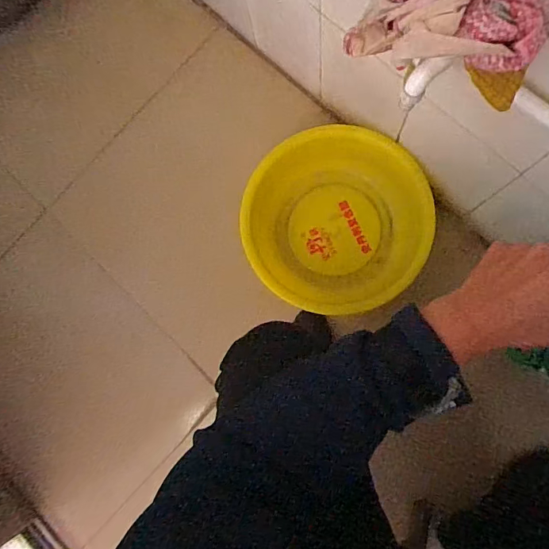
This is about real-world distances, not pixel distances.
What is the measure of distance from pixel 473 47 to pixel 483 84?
75 mm

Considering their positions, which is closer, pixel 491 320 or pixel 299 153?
pixel 491 320

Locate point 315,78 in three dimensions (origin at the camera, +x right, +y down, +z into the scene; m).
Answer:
(0.081, -0.388, 0.882)

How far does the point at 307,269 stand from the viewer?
89.2cm

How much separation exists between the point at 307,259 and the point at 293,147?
222 mm

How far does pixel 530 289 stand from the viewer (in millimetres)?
344

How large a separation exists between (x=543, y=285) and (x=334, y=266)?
0.568 meters

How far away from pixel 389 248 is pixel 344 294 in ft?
0.430

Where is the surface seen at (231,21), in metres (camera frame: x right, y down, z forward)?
(-0.092, -0.537, 0.944)

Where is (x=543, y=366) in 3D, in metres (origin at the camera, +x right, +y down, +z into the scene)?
(0.381, 0.131, 0.630)

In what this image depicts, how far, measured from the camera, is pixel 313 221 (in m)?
0.907

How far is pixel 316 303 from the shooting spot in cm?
84.6

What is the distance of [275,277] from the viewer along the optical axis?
33.35 inches

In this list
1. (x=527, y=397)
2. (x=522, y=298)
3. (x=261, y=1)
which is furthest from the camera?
(x=261, y=1)

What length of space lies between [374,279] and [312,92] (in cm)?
40.8

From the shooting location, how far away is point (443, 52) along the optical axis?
1.098ft

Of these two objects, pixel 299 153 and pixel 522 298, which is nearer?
pixel 522 298

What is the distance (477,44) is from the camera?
328mm

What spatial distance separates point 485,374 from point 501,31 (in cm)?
47.6

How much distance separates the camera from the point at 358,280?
2.907 ft

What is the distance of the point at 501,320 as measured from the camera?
35.3 centimetres

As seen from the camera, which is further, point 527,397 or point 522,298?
point 527,397

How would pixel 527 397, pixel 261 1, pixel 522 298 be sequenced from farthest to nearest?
1. pixel 261 1
2. pixel 527 397
3. pixel 522 298
